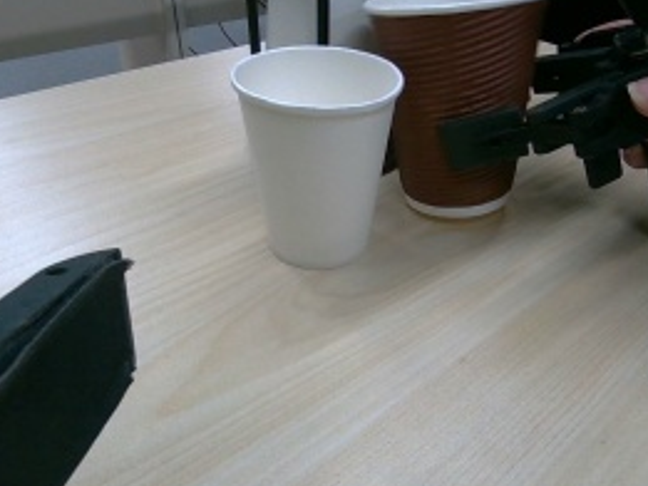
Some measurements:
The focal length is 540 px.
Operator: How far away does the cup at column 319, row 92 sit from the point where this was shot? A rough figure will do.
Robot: 27 centimeters.
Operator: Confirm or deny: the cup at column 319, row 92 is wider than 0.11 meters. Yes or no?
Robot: No.
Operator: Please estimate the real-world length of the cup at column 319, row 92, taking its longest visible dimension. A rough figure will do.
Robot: 11 centimeters.
